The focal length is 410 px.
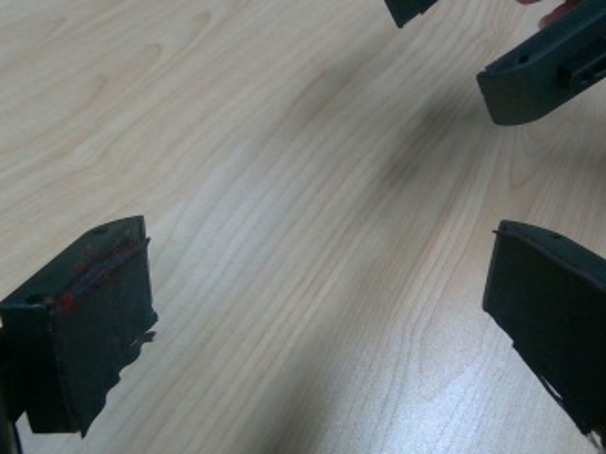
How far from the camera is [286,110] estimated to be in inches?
9.17

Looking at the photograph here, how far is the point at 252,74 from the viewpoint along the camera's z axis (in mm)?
247

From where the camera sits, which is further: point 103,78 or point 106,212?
point 103,78

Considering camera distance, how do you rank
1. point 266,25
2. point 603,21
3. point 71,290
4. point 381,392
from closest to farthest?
point 71,290
point 603,21
point 381,392
point 266,25

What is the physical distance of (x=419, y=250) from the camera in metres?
0.192

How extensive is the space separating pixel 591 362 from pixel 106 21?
29.9cm

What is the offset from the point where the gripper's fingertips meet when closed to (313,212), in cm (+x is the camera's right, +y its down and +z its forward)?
(0.1, -1.4, 8.2)

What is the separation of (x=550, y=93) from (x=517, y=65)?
15 millimetres

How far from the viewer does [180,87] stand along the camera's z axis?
0.232m

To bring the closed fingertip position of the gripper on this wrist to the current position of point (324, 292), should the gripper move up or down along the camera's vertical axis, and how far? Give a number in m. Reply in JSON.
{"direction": "down", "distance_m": 0.020}

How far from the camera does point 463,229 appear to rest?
20.2 centimetres

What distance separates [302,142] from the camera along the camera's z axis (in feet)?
0.722

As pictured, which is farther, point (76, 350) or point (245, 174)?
point (245, 174)

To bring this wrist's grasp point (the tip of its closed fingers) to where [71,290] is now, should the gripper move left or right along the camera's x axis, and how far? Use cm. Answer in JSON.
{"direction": "left", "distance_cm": 4.2}

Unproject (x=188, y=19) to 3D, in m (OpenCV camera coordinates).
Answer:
(-0.077, -0.139, 0.270)

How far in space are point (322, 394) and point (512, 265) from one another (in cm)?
9.4

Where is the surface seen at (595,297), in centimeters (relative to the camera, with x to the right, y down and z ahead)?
(4.4, 1.1, 6.4)

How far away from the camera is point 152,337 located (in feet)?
0.496

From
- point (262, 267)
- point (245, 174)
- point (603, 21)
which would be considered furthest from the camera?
point (245, 174)

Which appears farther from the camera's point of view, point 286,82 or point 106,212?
point 286,82

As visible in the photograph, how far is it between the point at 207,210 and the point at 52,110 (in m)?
0.105

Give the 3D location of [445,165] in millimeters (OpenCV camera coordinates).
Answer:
(77, -33, 226)

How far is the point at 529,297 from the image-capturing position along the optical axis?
0.077 m

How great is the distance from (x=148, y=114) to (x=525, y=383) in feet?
0.704

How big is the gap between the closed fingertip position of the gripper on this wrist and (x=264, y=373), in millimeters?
62

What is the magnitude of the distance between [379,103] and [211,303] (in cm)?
15.8

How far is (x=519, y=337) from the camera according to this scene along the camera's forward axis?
0.262ft
